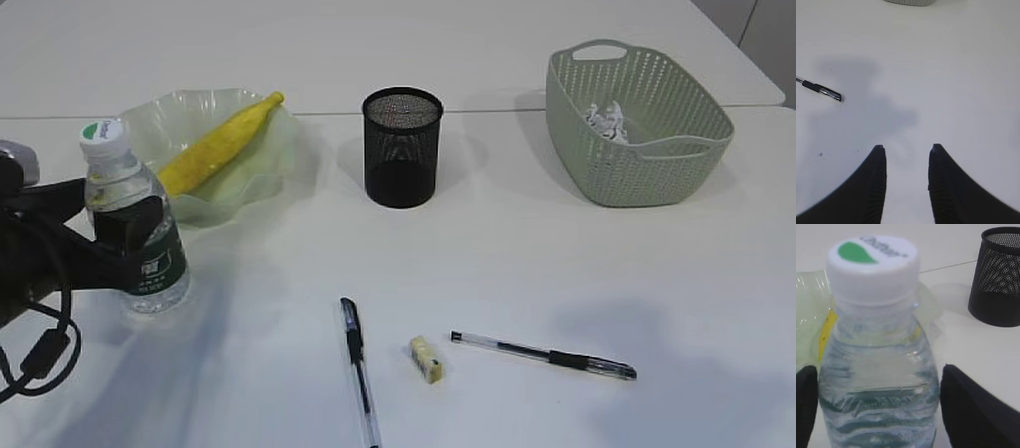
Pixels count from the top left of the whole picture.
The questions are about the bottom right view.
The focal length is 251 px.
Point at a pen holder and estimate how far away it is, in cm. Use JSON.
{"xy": [1009, 278], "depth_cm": 29.4}
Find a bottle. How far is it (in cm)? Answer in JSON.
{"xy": [874, 278], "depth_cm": 7.5}
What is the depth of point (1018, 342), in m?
0.31
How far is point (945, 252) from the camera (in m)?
0.54
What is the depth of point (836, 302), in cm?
8.8
